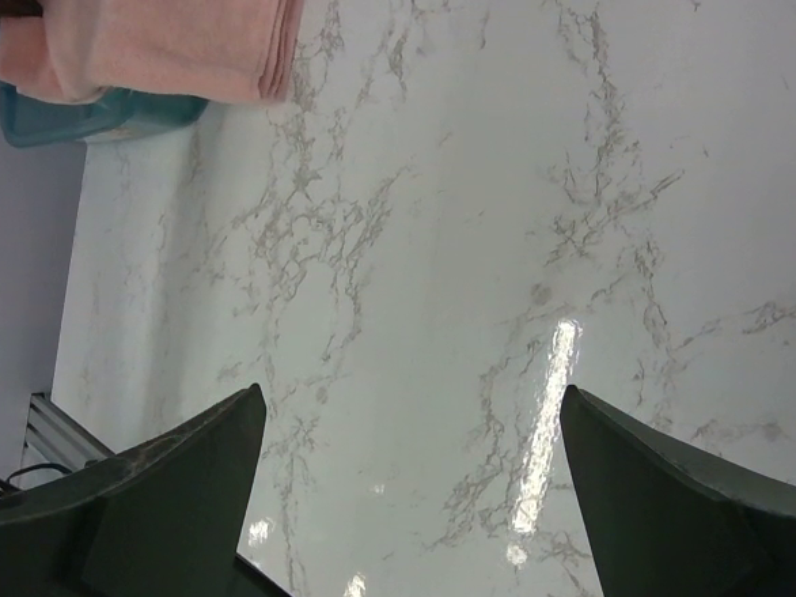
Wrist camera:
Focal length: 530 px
Is the salmon-pink towel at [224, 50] beyond where the jaws end up after a 97 cm advance along their pointing direction? Answer yes or no.
no
How far must I translate sideways so my jaws align with the salmon-pink towel, in cm?
left by 15.9 cm
